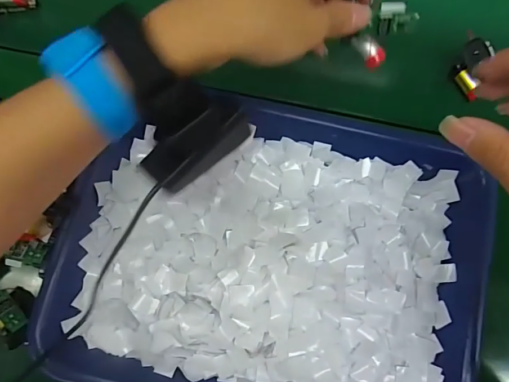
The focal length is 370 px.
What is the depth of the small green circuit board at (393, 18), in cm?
25.6
